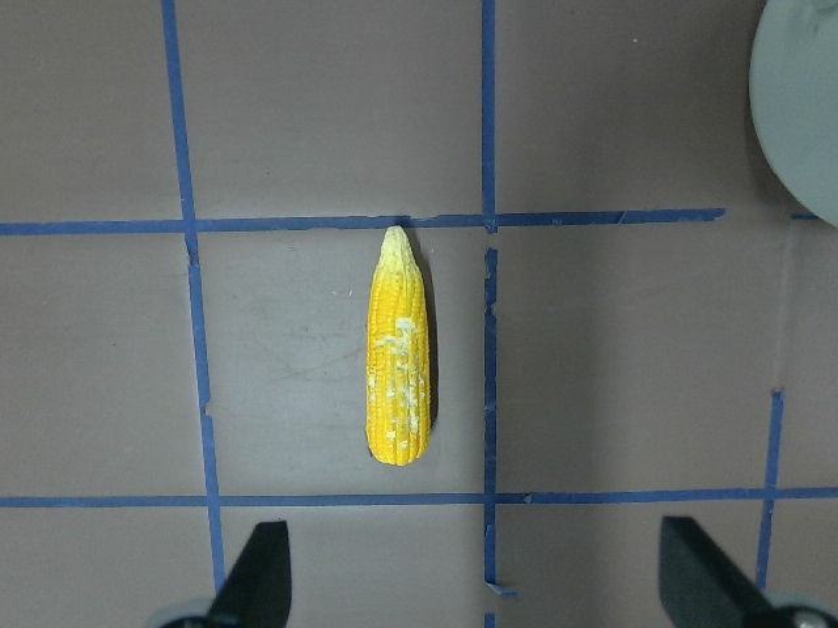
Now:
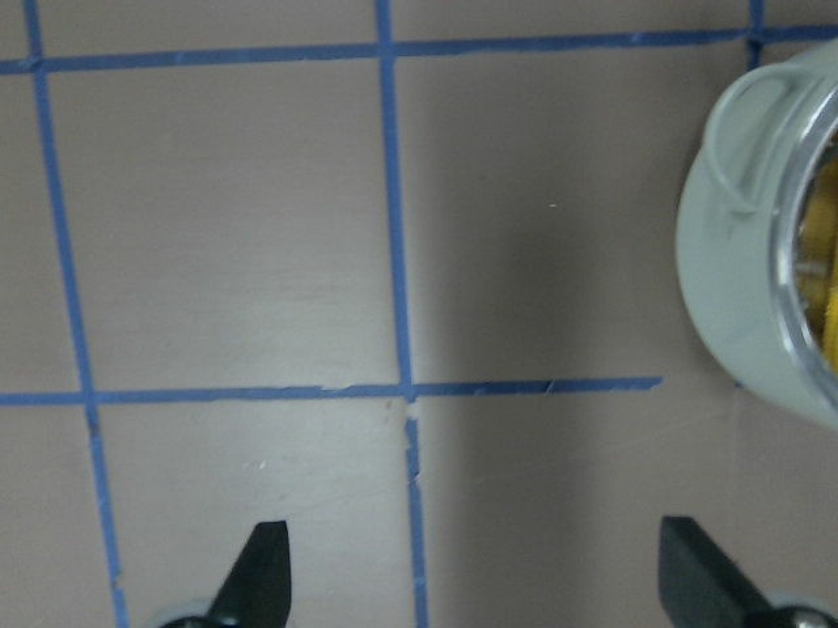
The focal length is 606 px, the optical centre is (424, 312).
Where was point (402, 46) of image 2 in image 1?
out of view
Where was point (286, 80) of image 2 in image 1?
out of view
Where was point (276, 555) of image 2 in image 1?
on the gripper
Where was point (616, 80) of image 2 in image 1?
out of view
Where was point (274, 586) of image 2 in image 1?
on the gripper
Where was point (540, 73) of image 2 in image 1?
out of view
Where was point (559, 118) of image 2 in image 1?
out of view
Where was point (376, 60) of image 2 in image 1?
out of view
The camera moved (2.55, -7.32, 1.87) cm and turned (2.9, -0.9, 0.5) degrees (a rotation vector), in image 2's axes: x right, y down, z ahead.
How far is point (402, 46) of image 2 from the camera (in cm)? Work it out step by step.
Same point in image 1: out of view, so can't triangulate
Estimated depth ≈ 42.1 cm
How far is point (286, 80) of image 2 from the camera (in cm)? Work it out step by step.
Same point in image 1: out of view, so can't triangulate
Estimated depth ≈ 43.2 cm
